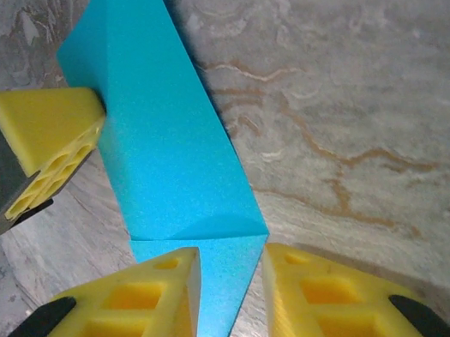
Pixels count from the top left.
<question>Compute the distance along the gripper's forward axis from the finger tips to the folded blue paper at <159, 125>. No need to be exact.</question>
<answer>roughly 5 cm</answer>
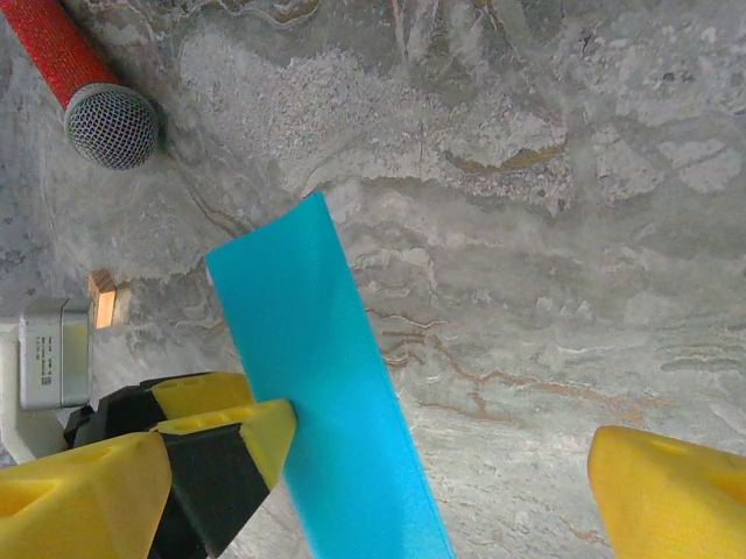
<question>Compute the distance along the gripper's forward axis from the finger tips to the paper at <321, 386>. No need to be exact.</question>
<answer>roughly 11 cm</answer>
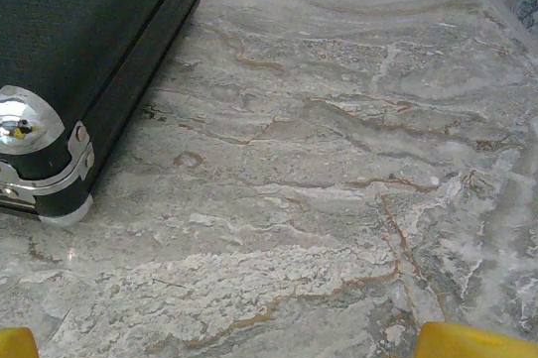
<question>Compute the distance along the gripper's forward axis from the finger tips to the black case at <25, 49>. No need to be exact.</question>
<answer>roughly 7 cm</answer>
